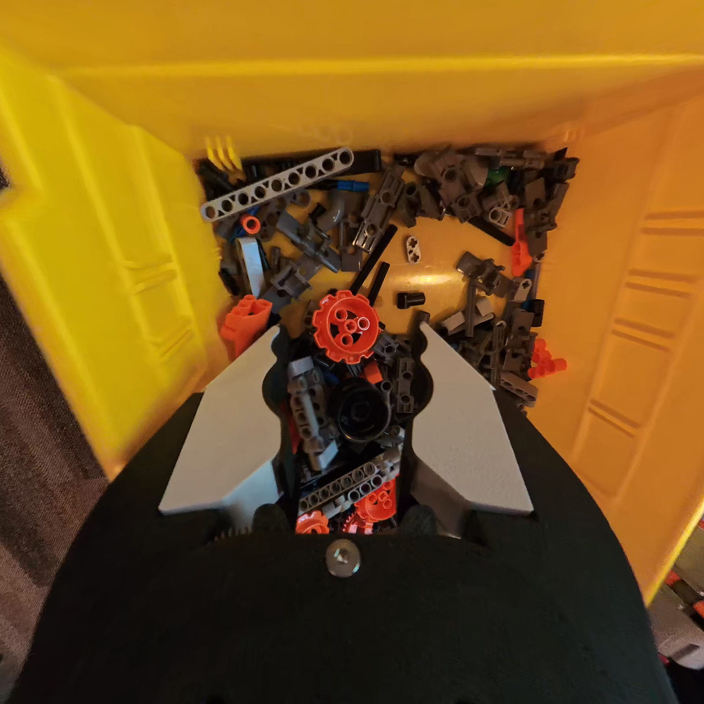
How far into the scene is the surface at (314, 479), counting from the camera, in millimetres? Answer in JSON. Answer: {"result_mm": 176}
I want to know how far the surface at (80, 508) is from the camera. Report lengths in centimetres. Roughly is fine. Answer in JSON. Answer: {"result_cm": 105}
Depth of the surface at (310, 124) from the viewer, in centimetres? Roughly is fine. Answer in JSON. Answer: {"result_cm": 10}
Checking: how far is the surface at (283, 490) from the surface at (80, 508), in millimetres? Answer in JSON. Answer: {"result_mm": 1447}
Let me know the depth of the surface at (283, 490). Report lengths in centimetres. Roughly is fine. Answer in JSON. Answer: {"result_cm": 8}
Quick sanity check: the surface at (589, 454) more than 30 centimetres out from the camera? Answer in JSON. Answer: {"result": false}
